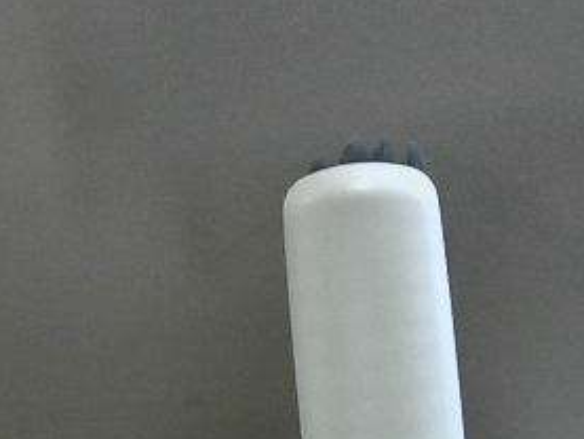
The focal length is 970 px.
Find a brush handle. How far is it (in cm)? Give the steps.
Location: (372, 323)
Edges: (302, 425), (460, 410)
Apparent size = √((460 - 302)² + (425 - 410)²) = 159 px
Actual size ≈ 3.9 cm
Depth = focal length × actual size / apparent size = 970 × 3.9 / 159 = 23.8 cm
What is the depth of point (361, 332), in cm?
23.7
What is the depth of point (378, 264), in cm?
23.7
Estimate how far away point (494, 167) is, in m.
0.294
